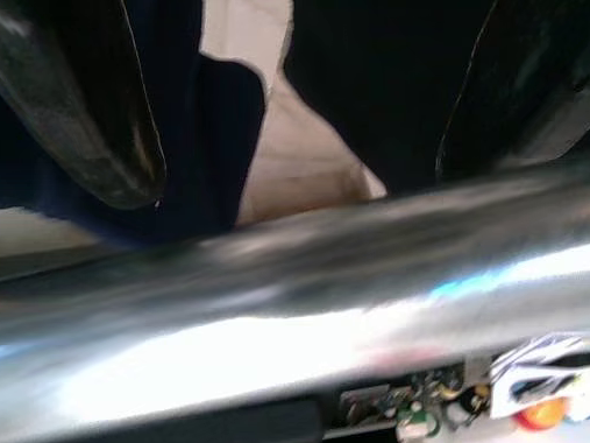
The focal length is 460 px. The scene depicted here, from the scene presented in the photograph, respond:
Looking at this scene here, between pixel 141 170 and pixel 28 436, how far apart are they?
0.147 feet

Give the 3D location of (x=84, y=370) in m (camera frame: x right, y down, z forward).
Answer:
(-0.026, 0.019, 0.057)

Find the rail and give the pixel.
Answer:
[271,330]

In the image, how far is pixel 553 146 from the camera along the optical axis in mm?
70

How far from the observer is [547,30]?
0.062 m

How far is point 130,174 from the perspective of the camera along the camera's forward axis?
8.1 cm

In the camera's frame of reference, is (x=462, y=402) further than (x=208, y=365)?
Yes

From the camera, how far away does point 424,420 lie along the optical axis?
104.0cm

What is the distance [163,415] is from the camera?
0.205ft

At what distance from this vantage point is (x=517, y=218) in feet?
0.192

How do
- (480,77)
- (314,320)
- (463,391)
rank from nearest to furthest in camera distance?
(314,320) < (480,77) < (463,391)

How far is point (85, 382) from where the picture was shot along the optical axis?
0.189ft

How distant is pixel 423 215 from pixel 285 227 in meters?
0.018

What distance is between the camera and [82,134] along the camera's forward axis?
0.067 m

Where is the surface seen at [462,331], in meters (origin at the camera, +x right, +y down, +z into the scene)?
(0.021, 0.014, 0.058)

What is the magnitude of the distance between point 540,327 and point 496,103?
3.6 cm

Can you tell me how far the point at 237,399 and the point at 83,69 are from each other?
0.049m

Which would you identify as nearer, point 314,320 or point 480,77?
point 314,320
